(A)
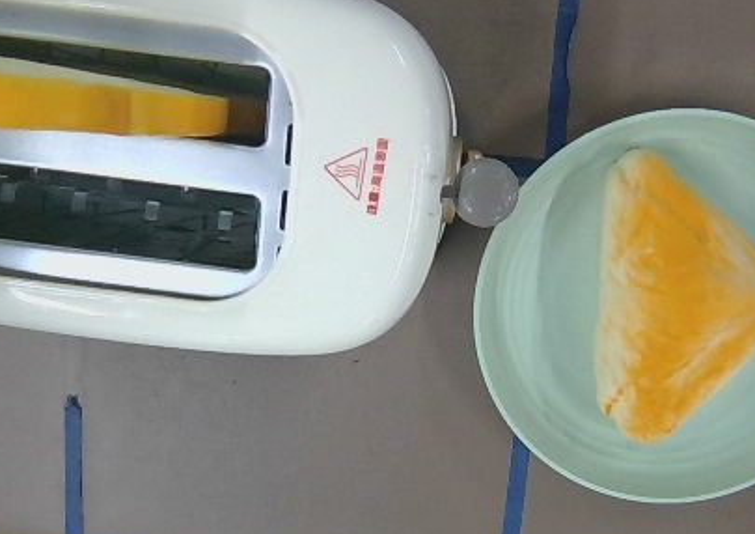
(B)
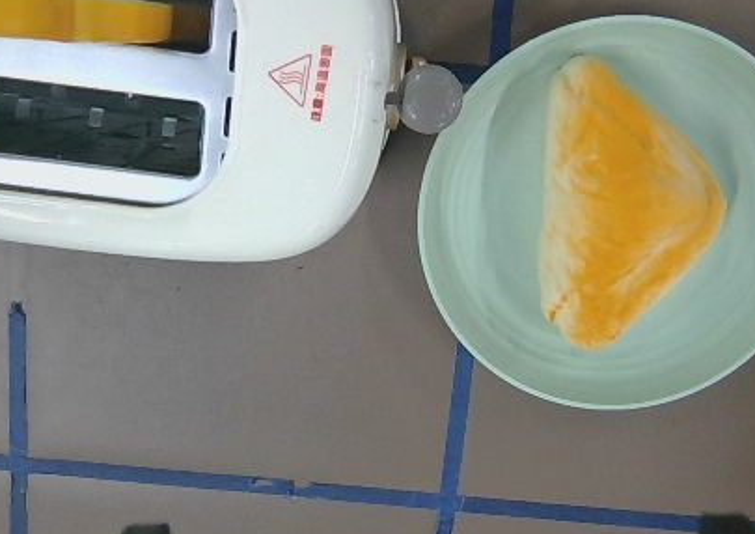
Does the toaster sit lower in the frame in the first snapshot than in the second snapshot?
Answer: yes
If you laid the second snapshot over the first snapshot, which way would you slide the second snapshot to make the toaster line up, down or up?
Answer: down
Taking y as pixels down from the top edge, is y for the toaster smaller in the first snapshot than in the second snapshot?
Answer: no
